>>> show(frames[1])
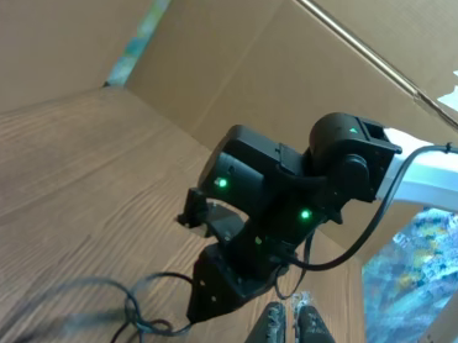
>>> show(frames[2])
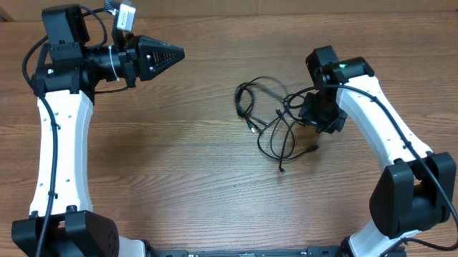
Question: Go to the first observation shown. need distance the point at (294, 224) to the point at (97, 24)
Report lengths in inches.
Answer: 24.9

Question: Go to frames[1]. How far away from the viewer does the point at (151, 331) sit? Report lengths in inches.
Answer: 21.9

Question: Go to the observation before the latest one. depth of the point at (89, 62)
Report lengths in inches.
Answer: 35.0

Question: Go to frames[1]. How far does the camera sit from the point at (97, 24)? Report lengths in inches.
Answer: 32.2

